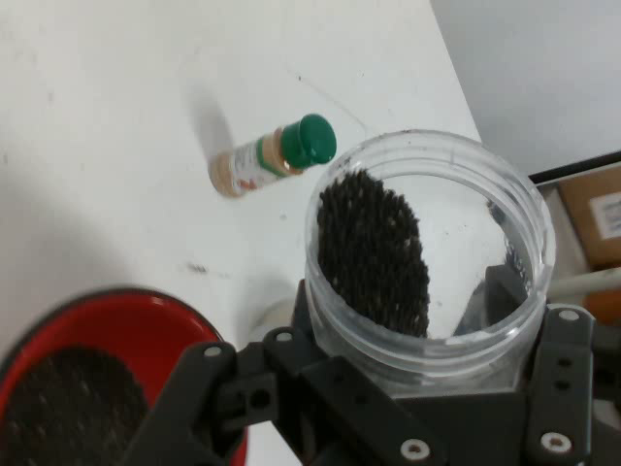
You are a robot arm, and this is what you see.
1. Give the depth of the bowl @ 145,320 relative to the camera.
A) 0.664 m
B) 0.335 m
B
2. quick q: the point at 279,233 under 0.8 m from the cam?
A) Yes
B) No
A
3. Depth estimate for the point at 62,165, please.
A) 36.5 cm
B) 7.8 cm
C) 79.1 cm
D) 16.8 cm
A
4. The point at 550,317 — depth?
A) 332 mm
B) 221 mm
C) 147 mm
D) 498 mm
C
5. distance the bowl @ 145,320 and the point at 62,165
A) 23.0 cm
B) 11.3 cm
B
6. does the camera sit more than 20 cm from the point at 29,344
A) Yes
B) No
A
